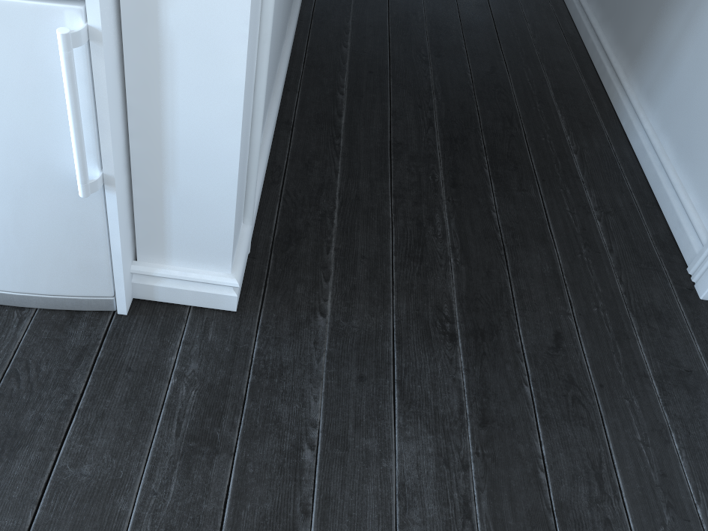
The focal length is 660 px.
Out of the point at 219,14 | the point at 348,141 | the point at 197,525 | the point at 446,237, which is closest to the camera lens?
the point at 219,14

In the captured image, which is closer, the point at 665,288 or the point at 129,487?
the point at 129,487

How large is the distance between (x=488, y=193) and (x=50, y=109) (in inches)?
55.5

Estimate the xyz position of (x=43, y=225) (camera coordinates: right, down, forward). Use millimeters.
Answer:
(-649, -84, 1382)

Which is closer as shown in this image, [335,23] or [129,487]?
[129,487]

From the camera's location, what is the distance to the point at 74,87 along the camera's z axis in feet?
3.59

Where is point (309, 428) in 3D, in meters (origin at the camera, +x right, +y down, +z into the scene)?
(-0.10, 0.36, 1.52)

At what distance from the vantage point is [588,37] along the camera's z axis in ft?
9.82

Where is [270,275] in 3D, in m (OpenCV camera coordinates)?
(-0.22, 0.03, 1.78)

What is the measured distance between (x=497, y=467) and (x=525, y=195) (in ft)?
3.22

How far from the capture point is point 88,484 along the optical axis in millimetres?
1359

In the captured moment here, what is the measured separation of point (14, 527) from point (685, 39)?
2393 mm

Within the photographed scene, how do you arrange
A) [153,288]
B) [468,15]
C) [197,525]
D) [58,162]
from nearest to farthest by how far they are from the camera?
[58,162], [197,525], [153,288], [468,15]

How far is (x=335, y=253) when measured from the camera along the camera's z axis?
6.14 feet

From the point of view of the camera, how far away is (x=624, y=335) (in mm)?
1858

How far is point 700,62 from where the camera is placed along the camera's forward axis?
7.03ft

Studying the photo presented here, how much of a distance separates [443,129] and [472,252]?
60 centimetres

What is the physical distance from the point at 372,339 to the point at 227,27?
881 millimetres

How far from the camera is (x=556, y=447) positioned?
5.22ft

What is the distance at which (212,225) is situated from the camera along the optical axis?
1.49 metres

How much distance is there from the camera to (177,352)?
1.59 m

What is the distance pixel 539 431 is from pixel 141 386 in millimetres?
923

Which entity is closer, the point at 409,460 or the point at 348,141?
the point at 409,460
